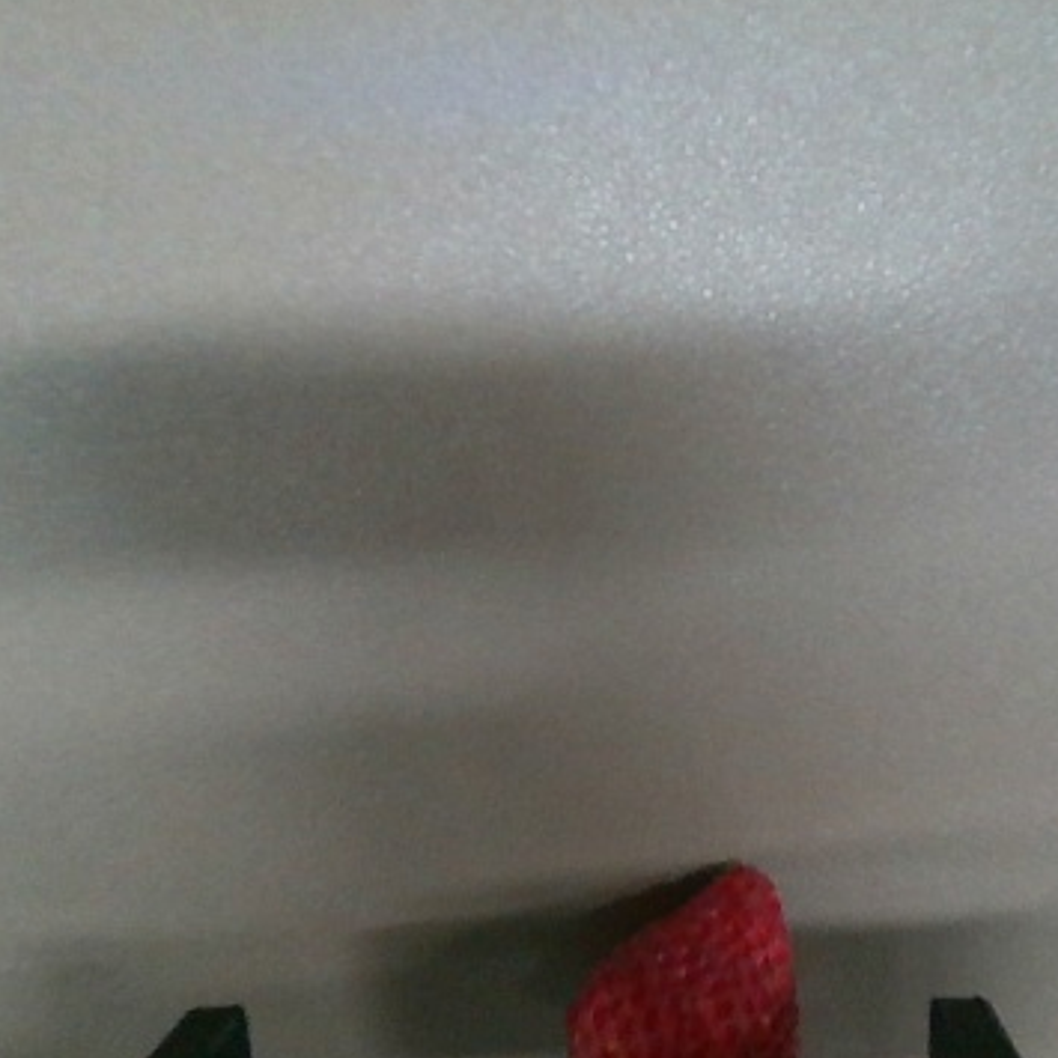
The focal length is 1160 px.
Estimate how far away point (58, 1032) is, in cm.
16.1
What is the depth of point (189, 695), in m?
0.150
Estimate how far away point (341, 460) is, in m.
0.144
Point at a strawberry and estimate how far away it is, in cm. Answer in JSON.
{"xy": [683, 1023], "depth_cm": 13.9}
